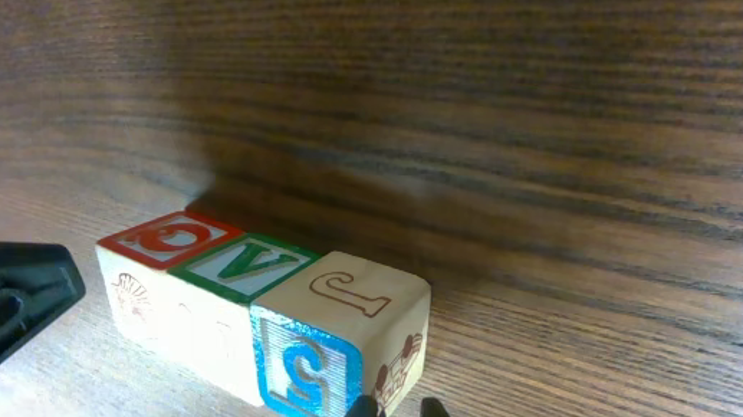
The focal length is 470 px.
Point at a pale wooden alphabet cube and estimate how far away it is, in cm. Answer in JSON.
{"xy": [339, 319], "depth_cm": 9.6}
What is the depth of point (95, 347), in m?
0.232
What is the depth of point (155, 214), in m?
0.161
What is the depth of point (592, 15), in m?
0.076
